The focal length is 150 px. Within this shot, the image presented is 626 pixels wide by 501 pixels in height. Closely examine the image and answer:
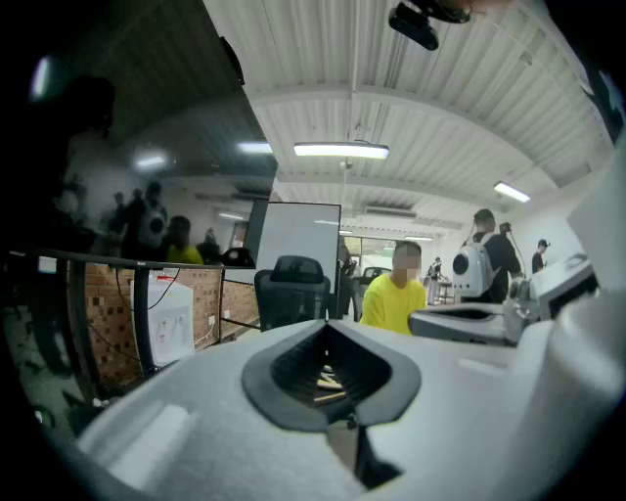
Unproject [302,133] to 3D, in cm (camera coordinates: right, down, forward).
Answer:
(-17.2, -143.9, 156.9)

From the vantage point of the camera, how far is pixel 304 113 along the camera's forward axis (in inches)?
50.56

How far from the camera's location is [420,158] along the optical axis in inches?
63.26

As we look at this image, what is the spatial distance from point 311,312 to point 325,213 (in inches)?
32.51

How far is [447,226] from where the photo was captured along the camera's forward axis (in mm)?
3186

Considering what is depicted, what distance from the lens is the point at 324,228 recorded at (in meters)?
1.263

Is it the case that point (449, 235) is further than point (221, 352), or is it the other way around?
point (449, 235)

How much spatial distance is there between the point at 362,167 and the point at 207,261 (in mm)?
2361

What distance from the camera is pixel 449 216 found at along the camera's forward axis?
114.67 inches

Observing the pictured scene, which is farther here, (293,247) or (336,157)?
(336,157)

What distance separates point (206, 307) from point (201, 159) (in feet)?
4.408

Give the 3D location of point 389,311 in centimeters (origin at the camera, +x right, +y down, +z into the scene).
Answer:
(41.5, 36.0, 74.8)

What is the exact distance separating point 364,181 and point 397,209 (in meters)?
1.159

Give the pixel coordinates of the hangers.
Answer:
(328,381)

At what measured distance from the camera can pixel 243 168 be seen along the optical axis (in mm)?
510

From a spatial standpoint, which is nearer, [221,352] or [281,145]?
[221,352]

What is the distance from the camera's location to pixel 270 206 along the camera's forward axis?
1.344m

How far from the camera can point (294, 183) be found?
8.039ft
